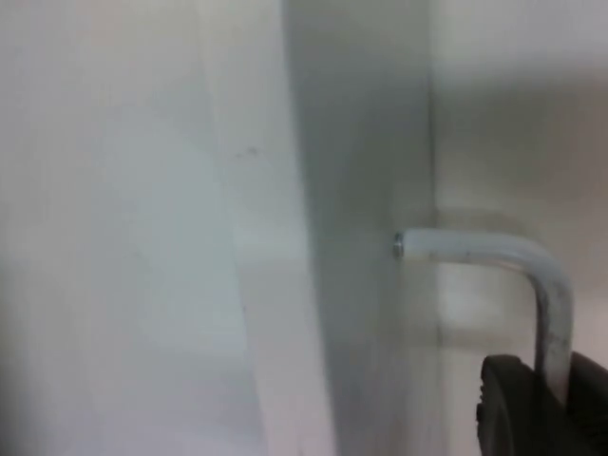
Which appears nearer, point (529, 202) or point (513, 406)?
point (513, 406)

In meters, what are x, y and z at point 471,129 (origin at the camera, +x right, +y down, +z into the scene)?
(0.036, -0.024, 0.129)

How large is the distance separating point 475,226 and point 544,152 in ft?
0.073

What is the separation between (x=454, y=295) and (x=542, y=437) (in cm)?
6.9

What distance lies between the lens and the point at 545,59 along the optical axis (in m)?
0.118

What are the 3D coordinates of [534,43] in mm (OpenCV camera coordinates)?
(46, -39, 118)

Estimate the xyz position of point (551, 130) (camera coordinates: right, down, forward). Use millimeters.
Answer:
(50, -22, 122)

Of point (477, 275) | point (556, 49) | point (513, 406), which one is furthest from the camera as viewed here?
point (477, 275)

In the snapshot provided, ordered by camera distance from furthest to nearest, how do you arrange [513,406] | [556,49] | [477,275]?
1. [477,275]
2. [556,49]
3. [513,406]

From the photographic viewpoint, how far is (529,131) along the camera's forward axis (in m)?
0.124

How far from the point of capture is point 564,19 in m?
0.114

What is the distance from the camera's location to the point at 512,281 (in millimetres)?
143

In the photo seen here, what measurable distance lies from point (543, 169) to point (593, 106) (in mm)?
15

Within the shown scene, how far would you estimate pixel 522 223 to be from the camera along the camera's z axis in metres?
0.130

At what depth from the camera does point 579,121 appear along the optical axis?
0.119 m

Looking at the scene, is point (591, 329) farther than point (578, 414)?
Yes

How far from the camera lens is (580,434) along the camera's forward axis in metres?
0.088

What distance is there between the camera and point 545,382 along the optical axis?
105 mm

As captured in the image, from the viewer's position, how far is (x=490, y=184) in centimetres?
13.1
